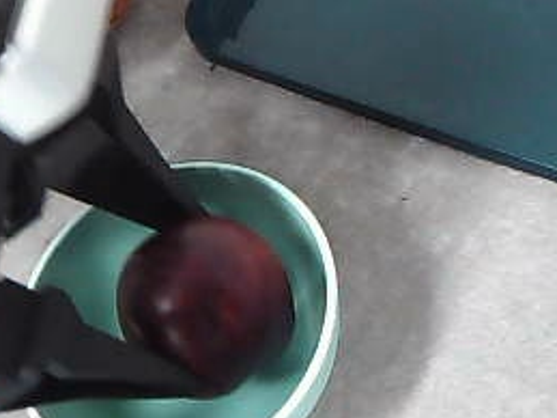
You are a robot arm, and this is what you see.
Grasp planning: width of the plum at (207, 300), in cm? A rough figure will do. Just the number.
6
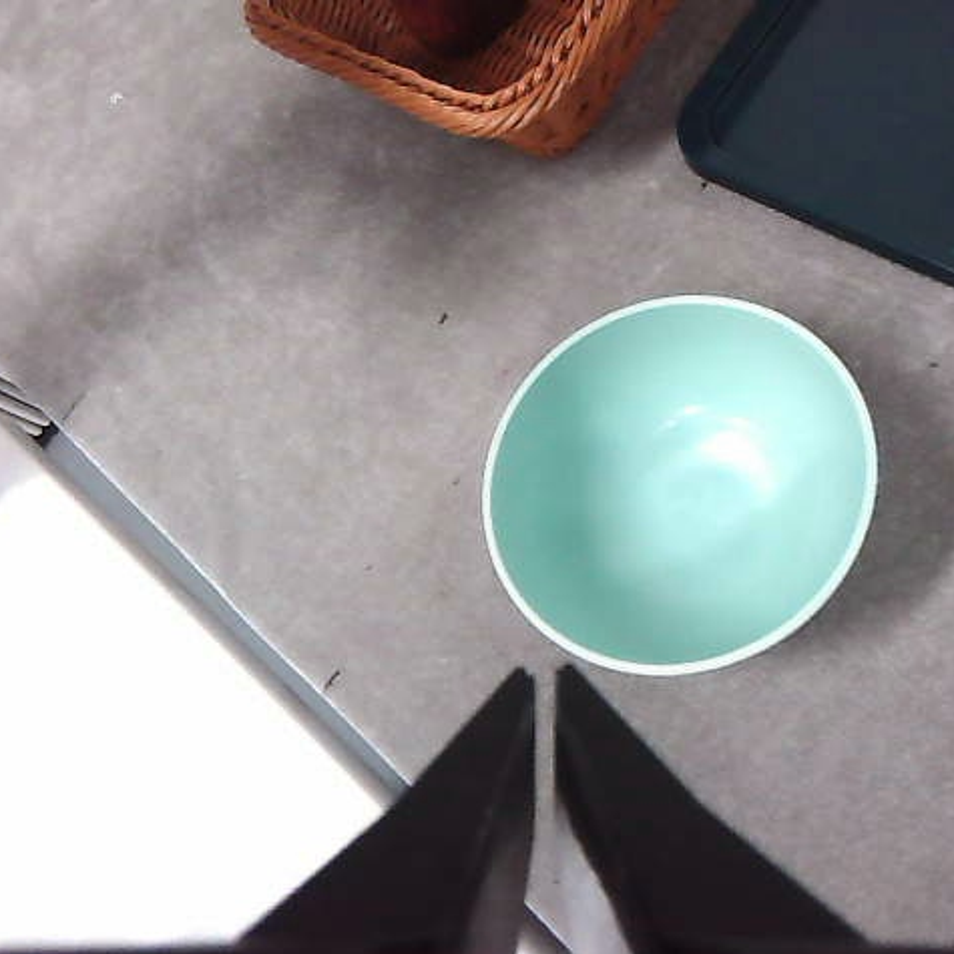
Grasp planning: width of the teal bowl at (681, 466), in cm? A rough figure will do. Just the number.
12
